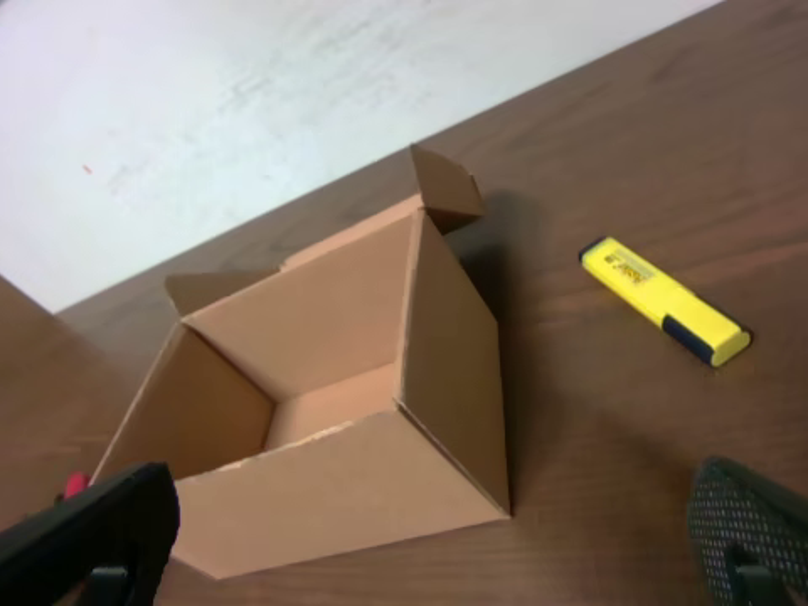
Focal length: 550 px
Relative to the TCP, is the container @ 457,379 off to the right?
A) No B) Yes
B
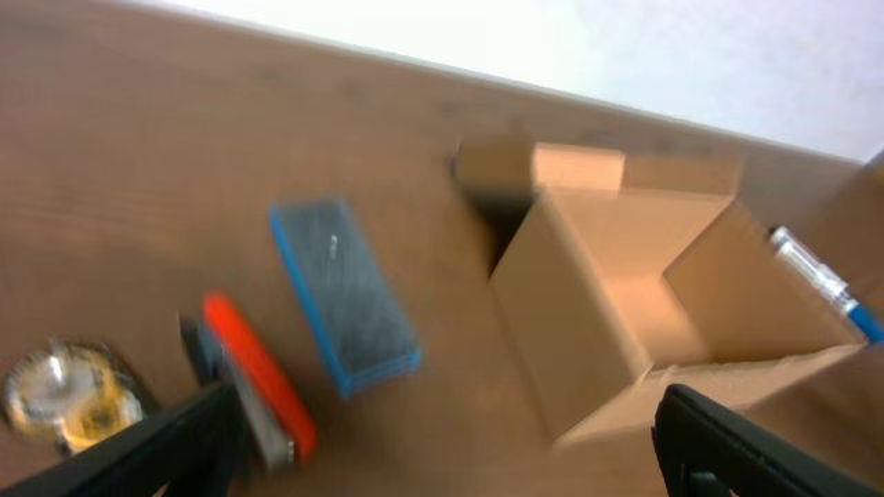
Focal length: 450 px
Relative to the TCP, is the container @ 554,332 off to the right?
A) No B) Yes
B
